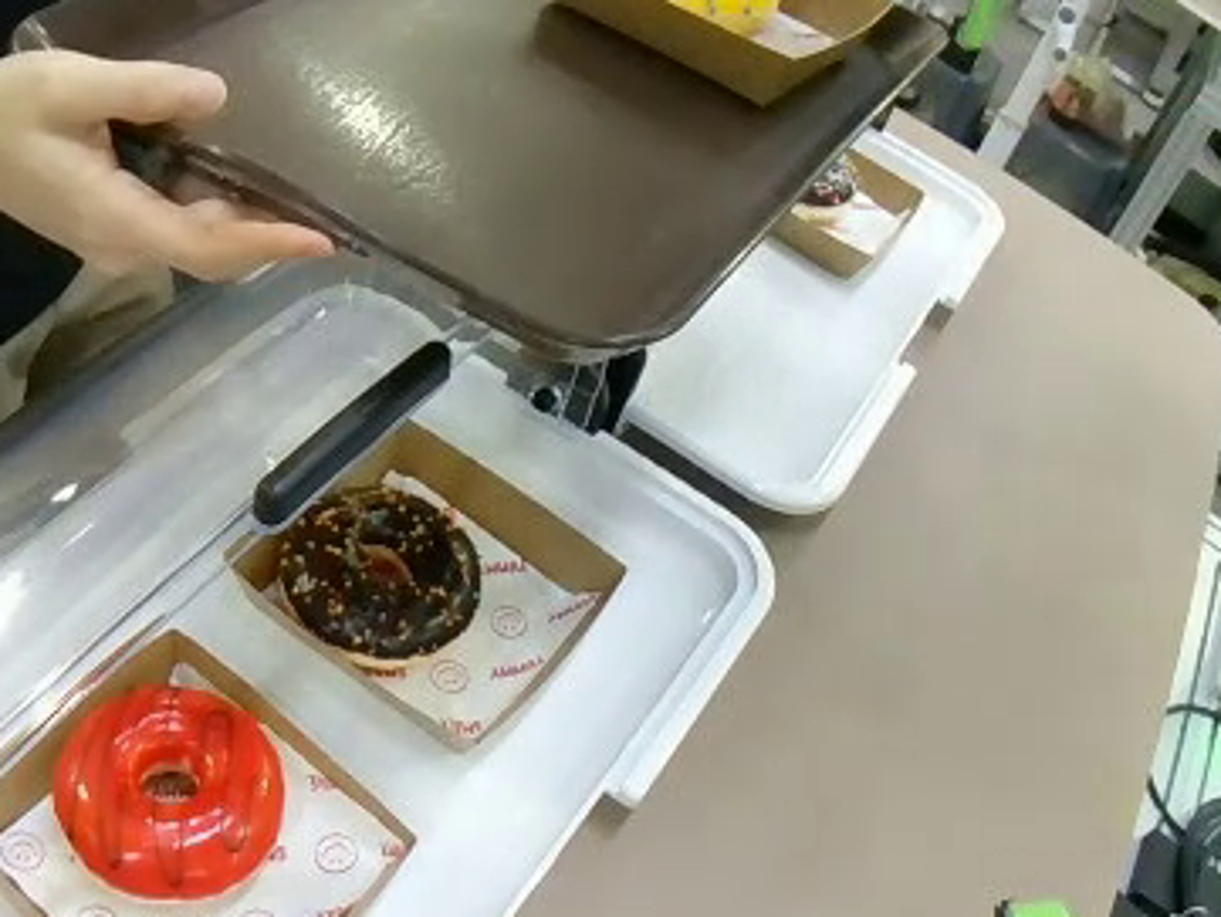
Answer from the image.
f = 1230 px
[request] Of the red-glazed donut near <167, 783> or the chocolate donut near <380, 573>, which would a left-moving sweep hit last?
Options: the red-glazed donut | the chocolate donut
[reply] the red-glazed donut
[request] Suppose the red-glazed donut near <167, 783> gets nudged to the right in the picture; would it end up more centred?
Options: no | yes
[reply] yes
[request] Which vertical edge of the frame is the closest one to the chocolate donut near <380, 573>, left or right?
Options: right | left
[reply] left
